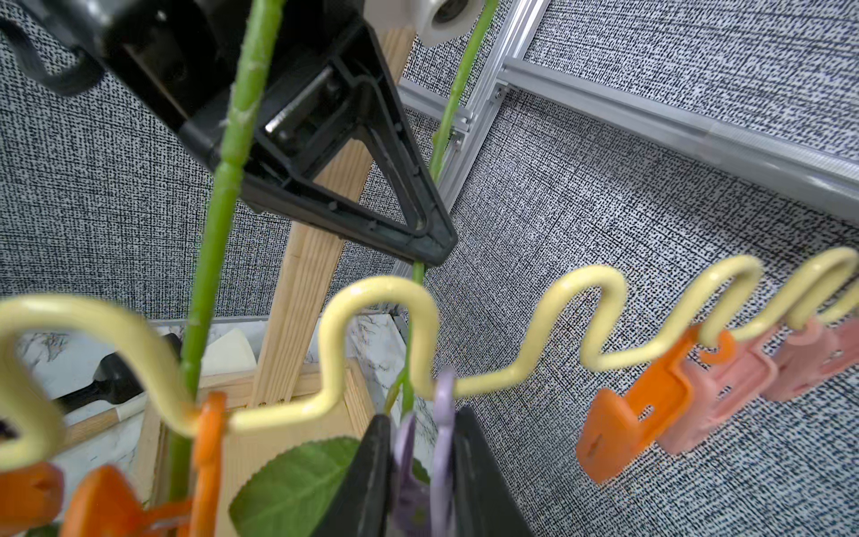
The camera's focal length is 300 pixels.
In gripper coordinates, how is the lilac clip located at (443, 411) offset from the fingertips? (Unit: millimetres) Right 6 mm, up 19 mm, back 8 mm
